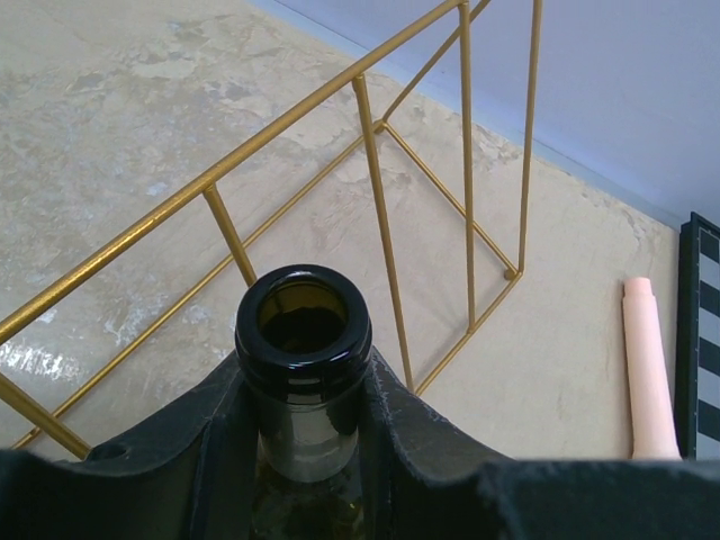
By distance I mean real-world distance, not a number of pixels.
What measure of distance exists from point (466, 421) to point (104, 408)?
0.287m

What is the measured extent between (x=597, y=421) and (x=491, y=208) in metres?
0.235

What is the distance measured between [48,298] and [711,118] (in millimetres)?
602

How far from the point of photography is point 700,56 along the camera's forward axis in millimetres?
447

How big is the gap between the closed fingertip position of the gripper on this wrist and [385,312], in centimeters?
27.0

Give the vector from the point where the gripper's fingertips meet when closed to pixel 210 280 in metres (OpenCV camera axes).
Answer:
(-0.097, -0.017, 0.212)

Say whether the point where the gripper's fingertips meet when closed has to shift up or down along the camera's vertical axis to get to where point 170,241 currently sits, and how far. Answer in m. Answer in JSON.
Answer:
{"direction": "up", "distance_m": 0.047}

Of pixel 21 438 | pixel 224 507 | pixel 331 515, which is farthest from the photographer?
pixel 21 438

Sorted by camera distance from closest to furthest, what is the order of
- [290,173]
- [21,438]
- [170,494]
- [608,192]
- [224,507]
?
[170,494], [224,507], [21,438], [290,173], [608,192]

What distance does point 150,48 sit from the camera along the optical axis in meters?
0.386

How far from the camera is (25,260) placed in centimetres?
31.0

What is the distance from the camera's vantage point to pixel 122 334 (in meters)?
0.324

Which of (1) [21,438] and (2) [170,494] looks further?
(1) [21,438]

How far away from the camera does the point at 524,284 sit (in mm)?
490

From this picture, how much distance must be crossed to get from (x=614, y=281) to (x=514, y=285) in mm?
144

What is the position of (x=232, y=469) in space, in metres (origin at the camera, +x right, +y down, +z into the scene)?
(-0.026, 0.040, 0.095)

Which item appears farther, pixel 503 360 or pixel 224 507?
pixel 503 360

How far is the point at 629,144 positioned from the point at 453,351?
0.334 metres

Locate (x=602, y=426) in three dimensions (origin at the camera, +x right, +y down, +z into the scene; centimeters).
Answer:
(23.8, 15.5, 48.5)

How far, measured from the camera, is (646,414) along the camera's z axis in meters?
0.476

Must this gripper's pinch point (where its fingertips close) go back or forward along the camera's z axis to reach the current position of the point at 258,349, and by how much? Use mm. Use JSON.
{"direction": "back", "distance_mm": 51}

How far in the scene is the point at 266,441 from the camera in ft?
0.404

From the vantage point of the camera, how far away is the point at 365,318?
0.102 metres

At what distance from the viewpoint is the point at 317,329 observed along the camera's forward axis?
0.115 metres

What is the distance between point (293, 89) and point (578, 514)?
17.60 inches

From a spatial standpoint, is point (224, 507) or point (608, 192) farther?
point (608, 192)

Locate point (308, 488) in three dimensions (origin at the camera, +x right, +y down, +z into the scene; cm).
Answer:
(-1.5, 6.3, 13.8)
